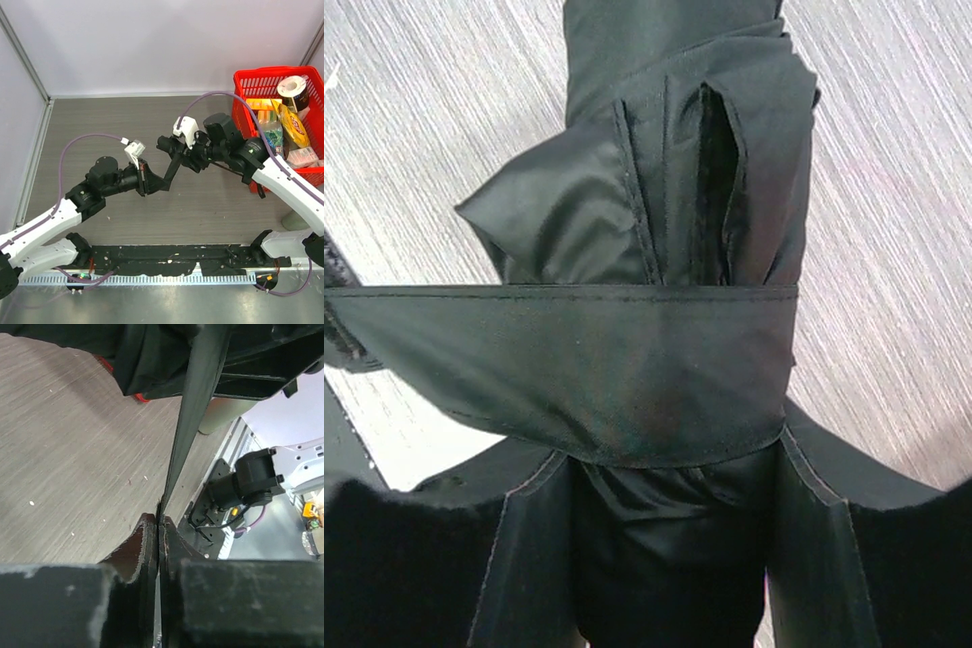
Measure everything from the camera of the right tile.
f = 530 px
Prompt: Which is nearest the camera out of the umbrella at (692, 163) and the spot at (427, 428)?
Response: the umbrella at (692, 163)

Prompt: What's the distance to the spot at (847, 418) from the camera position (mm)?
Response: I'd say 383 millimeters.

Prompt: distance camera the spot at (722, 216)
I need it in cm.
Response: 8.8 centimeters.

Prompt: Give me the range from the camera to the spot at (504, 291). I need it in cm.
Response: That's 9.6 centimeters.

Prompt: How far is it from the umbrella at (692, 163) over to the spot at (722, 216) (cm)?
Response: Somewhere around 1.0 centimeters.

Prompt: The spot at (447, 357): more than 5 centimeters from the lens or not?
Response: yes

